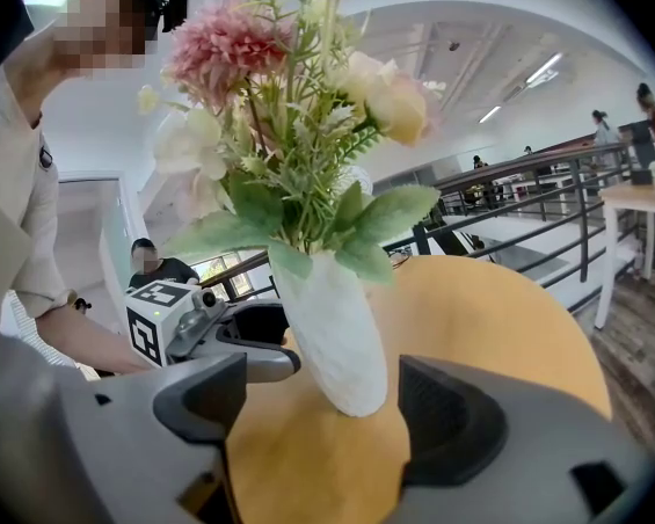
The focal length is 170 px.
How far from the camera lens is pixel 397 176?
518.6cm

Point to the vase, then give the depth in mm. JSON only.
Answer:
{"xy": [339, 324], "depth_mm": 132}

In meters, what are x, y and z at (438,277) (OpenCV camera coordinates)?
(0.271, 0.036, 0.386)

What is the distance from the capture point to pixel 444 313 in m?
0.260

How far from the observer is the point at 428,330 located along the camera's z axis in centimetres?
23.9

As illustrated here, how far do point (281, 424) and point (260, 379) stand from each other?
112 mm

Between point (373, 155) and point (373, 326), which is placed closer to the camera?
point (373, 326)

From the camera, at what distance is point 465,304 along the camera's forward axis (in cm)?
25.6

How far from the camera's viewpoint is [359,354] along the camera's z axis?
0.140 meters

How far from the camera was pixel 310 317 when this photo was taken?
5.16 inches

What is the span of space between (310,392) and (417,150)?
6.465 metres

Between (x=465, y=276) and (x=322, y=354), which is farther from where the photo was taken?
(x=465, y=276)

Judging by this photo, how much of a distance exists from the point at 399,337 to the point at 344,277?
0.623 feet

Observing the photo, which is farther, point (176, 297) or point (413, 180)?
point (413, 180)

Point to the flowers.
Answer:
(284, 116)

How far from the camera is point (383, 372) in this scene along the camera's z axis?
15.4cm

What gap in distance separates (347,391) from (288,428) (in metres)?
0.095

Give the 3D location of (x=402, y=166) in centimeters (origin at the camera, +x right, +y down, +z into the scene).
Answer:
(240.6, -305.6, 499.9)

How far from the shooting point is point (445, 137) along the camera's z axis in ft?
13.802
